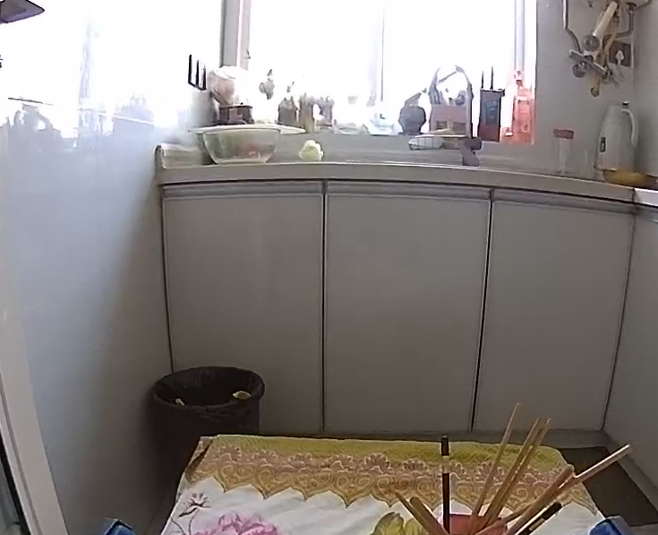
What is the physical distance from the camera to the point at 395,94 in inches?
75.86

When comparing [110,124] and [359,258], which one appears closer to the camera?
[110,124]

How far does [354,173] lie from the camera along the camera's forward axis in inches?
51.04

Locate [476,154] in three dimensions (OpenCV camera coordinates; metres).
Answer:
(0.468, -0.377, 1.729)

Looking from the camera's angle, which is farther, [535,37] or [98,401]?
[535,37]

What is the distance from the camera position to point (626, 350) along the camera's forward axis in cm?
132.4

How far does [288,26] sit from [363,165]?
92.9cm

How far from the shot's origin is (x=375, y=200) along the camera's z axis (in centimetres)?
131.9

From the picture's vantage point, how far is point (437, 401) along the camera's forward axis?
1.411 m

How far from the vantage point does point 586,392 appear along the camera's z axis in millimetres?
1404

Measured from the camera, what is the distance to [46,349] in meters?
0.753

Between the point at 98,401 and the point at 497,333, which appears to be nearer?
the point at 98,401

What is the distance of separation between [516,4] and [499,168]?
2.228 feet

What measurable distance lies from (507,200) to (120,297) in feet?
3.012

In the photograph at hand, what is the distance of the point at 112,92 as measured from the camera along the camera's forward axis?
0.991m

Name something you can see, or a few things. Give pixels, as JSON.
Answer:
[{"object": "dark waste bin", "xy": [206, 404]}]

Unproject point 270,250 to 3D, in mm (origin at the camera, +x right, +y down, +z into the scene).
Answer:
(-141, -43, 1345)

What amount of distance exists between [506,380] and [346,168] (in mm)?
689
